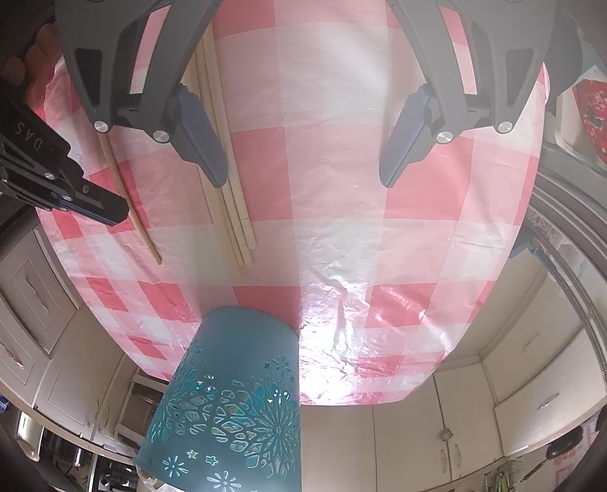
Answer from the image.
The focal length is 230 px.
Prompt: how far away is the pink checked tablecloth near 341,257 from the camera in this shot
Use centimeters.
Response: 15.6

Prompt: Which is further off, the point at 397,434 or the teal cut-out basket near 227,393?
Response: point at 397,434

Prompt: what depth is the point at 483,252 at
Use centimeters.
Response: 14.4

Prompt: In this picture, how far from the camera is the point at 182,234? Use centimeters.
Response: 15.3

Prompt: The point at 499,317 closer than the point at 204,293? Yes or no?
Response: No.

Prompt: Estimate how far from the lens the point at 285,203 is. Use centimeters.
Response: 13.6

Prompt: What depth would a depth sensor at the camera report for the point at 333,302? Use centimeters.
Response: 18.3

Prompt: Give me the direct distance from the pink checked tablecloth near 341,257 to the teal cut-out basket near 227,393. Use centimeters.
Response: 12.0

